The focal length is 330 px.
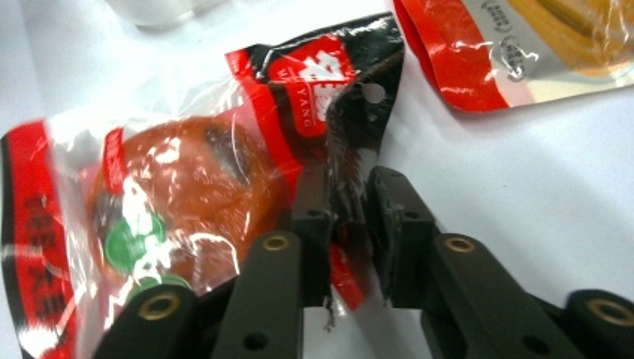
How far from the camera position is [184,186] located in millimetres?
99

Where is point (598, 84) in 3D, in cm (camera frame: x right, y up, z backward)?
(10.3, 3.4, -11.8)

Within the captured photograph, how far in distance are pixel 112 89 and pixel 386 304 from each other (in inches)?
6.19

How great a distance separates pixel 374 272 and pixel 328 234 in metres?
0.026

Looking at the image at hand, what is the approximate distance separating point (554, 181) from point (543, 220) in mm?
16

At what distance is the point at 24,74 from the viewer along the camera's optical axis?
0.171m

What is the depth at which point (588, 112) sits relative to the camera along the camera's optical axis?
119mm

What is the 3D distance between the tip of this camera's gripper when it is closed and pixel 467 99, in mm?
58

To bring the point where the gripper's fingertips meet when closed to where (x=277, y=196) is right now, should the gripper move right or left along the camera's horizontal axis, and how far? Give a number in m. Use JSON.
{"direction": "left", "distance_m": 0.021}

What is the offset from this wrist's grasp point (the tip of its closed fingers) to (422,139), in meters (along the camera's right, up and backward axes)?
(0.032, 0.021, -0.011)

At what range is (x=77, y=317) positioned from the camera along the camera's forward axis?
9.6cm

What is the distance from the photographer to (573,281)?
96 millimetres

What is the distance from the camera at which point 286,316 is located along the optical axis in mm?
51

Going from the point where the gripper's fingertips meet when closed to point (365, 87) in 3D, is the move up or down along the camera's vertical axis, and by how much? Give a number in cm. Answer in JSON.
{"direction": "up", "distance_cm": 3.4}

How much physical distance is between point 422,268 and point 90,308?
96 mm

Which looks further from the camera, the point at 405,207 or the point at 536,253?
the point at 536,253

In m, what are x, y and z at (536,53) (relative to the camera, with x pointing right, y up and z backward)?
(0.080, 0.046, -0.117)

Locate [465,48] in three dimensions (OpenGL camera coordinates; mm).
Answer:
(56, 48, -120)

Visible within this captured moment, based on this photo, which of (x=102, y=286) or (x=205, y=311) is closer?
(x=205, y=311)

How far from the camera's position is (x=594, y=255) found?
0.098 m

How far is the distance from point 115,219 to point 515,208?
0.127 metres

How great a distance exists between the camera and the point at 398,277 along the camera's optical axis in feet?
0.241

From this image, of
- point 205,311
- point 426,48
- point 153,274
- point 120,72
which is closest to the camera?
point 205,311

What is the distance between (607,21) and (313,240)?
13.4 centimetres

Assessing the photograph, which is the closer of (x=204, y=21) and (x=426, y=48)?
(x=426, y=48)

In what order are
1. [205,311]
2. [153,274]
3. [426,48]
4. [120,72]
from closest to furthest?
[205,311] < [153,274] < [426,48] < [120,72]

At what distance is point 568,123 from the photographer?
0.390 ft
